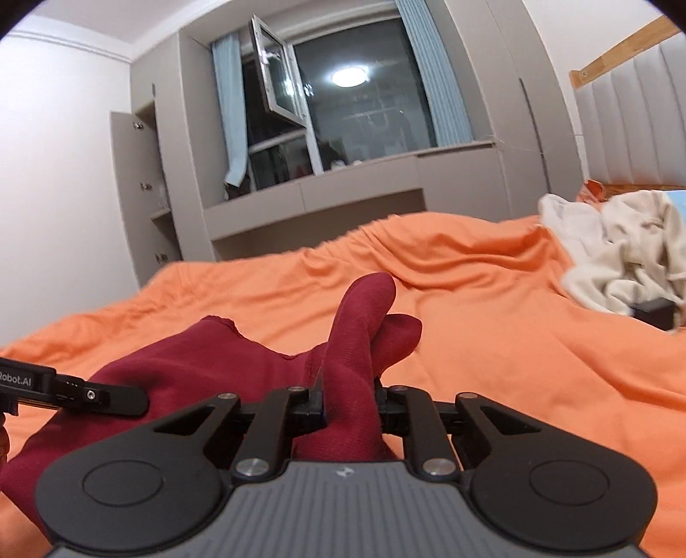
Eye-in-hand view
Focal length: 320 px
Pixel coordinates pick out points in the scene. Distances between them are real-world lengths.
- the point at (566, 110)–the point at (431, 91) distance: 3.0 ft
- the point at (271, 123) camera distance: 7.1 ft
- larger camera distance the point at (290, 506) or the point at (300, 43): the point at (300, 43)
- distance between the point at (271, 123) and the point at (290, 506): 8.6 ft
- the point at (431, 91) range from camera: 5.9 ft
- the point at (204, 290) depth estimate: 3.8 ft
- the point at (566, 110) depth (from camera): 4.2 ft
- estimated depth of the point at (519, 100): 4.4 ft
